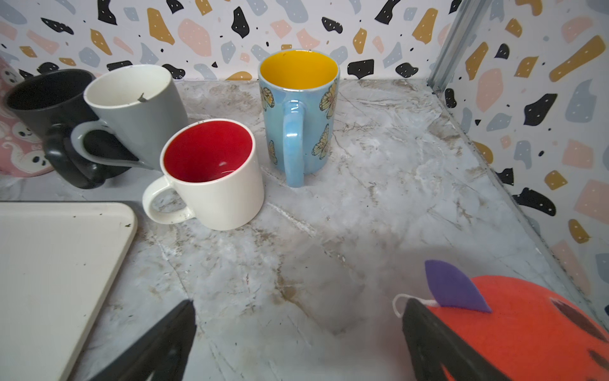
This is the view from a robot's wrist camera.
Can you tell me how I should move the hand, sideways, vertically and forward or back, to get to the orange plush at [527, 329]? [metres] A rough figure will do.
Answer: About 0.12 metres to the right, 0.02 metres down and 0.00 metres forward.
